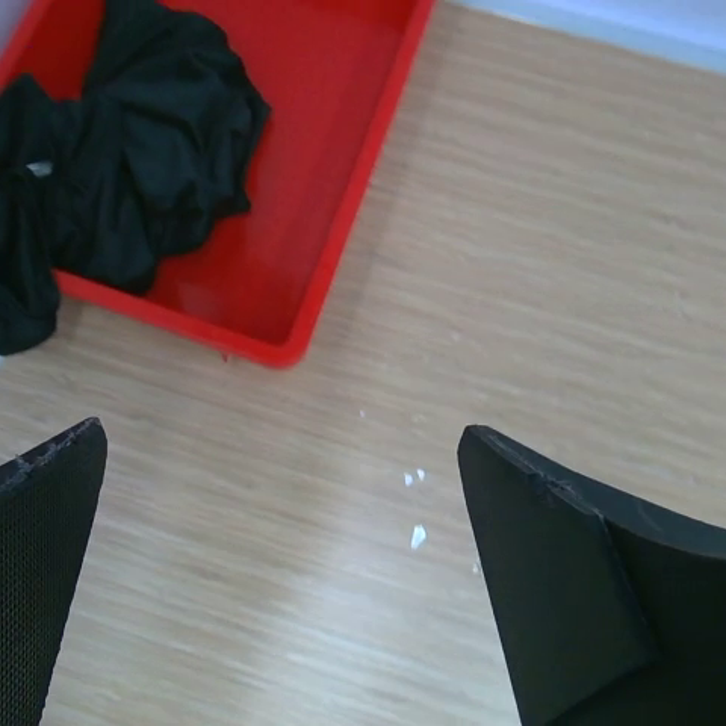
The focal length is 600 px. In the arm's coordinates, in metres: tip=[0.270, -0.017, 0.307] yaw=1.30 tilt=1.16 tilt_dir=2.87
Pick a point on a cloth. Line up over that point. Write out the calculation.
Cloth: at (109, 182)
Where the gripper would land: (286, 506)
Gap right in the picture ≈ -0.130 m
Gap up in the picture ≈ 0.224 m
Picture right, in the arm's axes = (cos(yaw), sin(yaw)) = (cos(1.30), sin(1.30)) = (0.267, 0.964)
Picture up, in the arm's axes = (-sin(yaw), cos(yaw)) = (-0.964, 0.267)
Move = gap right × picture right + gap up × picture up = -0.130 × (0.267, 0.964) + 0.224 × (-0.964, 0.267) = (-0.251, -0.066) m
Goal = tip + move = (0.270, -0.017) + (-0.251, -0.066) = (0.019, -0.083) m
Length of the move = √((-0.251)² + (-0.066)²) = 0.260 m
Already lined up (within 0.02 m)? 0.260 ≥ 0.02, so no
